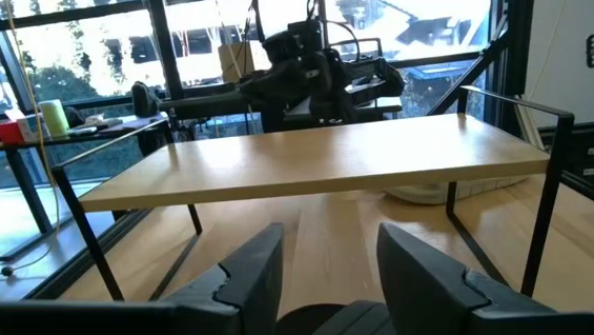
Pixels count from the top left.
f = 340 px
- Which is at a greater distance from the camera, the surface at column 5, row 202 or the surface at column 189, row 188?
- the surface at column 5, row 202
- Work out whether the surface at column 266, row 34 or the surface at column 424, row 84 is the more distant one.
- the surface at column 424, row 84
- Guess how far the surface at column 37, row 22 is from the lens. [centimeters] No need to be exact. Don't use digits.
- two hundred eighty-four centimetres
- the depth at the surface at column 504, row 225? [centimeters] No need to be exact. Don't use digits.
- forty-three centimetres
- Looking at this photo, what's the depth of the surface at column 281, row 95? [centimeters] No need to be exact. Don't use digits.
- fifty-nine centimetres
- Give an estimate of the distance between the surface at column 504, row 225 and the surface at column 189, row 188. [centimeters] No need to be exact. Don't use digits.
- thirty-nine centimetres
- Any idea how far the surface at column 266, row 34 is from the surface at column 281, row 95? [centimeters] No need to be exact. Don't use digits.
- forty-nine centimetres
